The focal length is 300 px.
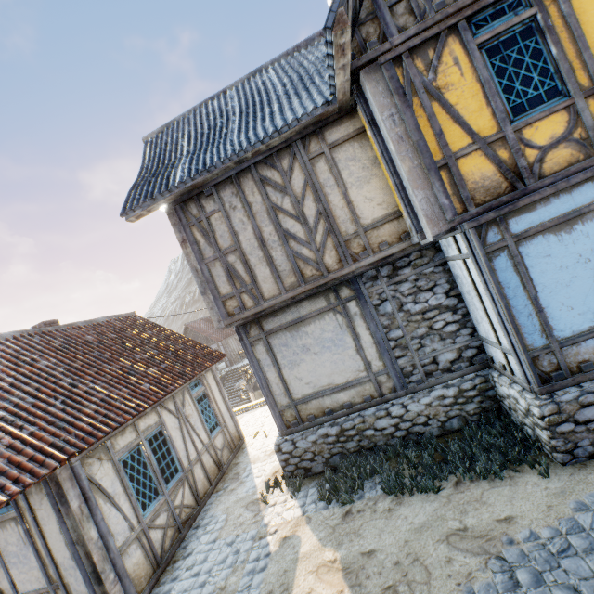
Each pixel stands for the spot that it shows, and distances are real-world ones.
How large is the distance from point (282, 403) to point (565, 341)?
5.50 meters

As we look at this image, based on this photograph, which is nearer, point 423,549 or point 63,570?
point 423,549

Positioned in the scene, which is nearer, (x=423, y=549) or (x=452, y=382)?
(x=423, y=549)

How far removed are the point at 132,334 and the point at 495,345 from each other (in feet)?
34.7

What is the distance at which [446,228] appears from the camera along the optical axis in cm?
487

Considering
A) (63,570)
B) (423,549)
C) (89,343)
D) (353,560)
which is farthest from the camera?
(89,343)

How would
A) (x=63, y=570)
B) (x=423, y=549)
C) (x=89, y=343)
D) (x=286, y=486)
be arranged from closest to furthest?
(x=423, y=549), (x=63, y=570), (x=286, y=486), (x=89, y=343)

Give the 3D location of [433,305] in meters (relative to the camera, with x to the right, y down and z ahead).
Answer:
(2.94, 0.19, 6.39)

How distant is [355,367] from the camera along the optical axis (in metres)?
6.77

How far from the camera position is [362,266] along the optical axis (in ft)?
19.5

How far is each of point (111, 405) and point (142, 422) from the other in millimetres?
785

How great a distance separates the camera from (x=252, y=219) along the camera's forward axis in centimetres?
628

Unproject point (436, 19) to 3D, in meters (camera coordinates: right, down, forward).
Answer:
(2.15, -4.28, 4.58)

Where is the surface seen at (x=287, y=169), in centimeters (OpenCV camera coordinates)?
(-20, -263, 612)

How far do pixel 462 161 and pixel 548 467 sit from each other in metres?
4.90

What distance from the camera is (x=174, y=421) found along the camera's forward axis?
7.85 m

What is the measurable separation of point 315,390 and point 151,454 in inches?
157

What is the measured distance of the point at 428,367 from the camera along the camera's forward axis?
6500mm

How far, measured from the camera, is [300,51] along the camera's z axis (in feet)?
25.5

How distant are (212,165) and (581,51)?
6.11 m

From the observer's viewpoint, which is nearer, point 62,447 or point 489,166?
point 489,166

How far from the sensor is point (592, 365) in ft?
14.9

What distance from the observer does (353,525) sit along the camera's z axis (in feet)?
16.7
